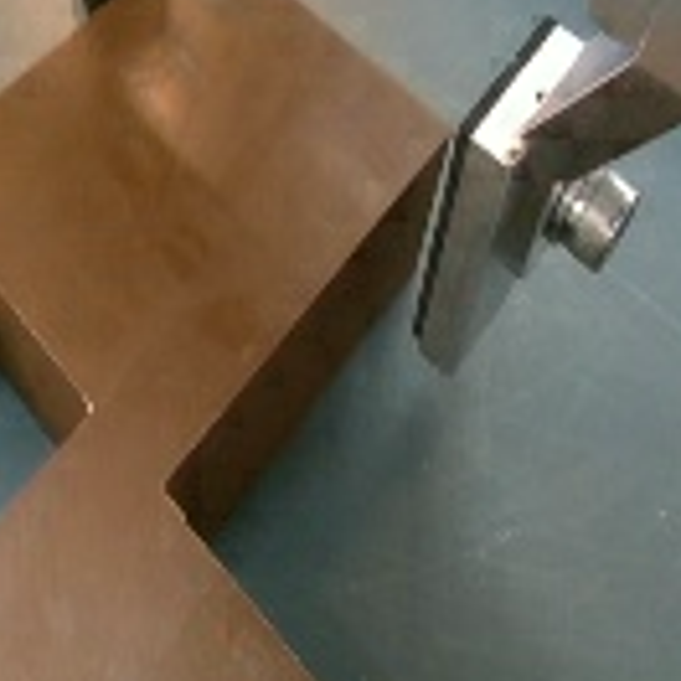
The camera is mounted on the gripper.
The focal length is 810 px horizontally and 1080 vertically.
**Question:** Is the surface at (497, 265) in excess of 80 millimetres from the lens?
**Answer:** Yes

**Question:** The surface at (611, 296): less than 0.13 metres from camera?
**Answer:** No

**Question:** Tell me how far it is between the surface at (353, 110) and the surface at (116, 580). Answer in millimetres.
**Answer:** Roughly 72 millimetres

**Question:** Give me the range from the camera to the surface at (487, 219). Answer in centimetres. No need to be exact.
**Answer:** Roughly 12 centimetres

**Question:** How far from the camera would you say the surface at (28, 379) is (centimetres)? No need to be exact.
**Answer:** Roughly 13 centimetres

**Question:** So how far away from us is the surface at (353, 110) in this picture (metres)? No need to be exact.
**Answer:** Roughly 0.14 metres

